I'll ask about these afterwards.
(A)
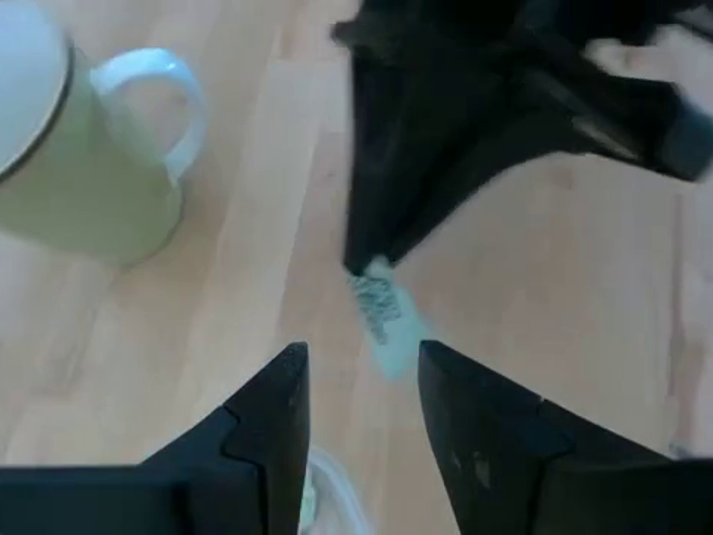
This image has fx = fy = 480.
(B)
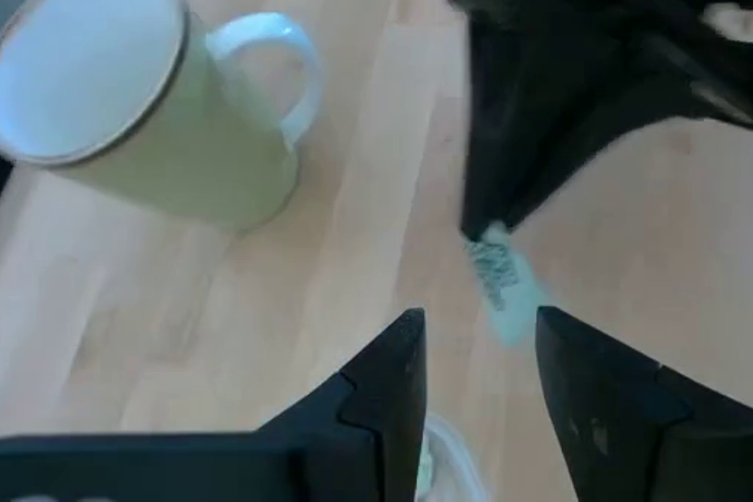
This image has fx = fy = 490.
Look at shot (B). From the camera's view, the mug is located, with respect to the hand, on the left.
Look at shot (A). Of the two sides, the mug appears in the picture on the left.
